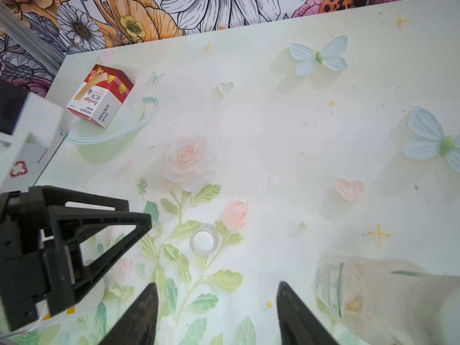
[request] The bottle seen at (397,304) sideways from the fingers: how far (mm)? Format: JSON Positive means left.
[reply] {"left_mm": -100}
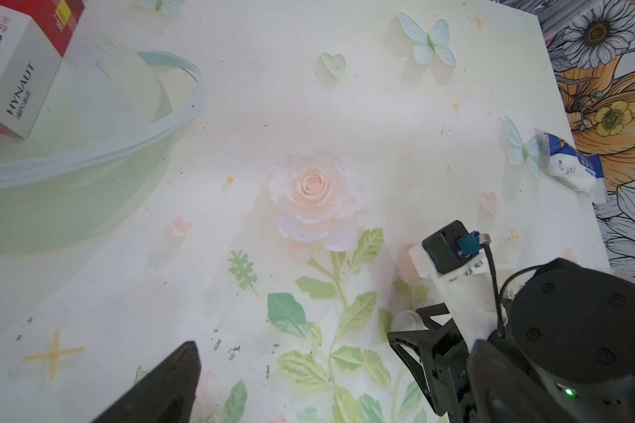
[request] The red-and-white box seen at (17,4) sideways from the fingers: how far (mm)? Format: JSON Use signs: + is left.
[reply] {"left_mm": 234}
